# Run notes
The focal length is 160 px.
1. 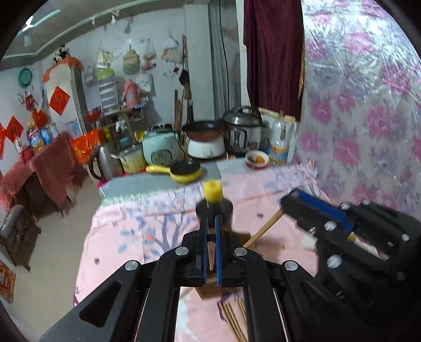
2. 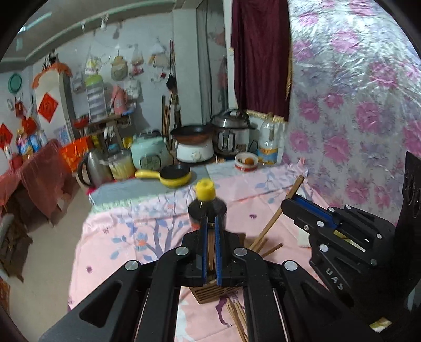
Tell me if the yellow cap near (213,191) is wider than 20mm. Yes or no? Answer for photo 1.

yes

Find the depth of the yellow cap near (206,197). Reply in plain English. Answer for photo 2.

Around 280mm.

